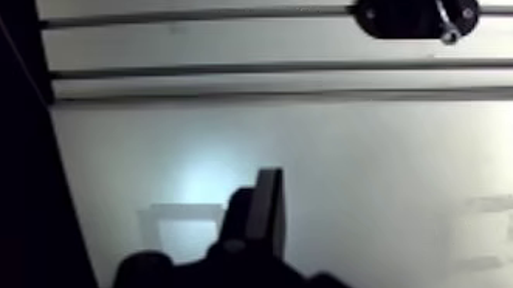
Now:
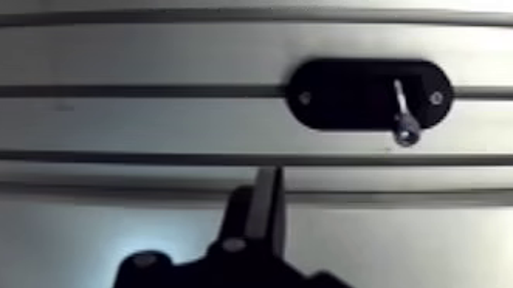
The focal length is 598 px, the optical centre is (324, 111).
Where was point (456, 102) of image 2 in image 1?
[482, 18]
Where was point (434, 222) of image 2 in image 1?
[467, 113]
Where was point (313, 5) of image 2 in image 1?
out of view
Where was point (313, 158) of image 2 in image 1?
[374, 63]
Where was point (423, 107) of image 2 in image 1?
[459, 19]
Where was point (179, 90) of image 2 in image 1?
[270, 12]
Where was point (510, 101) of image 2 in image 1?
out of view
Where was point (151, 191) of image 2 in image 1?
[245, 94]
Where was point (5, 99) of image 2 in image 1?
[123, 26]
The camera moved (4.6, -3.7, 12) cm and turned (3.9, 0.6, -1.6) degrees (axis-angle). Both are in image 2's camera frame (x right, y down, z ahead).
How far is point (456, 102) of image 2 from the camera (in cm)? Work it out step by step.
Same point in image 1: (482, 18)
Lens distortion: too large to triangulate
Depth by eye ≈ 38.5 cm
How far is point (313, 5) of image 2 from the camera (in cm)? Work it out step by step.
Same point in image 1: out of view, so can't triangulate
Depth by eye ≈ 35.5 cm
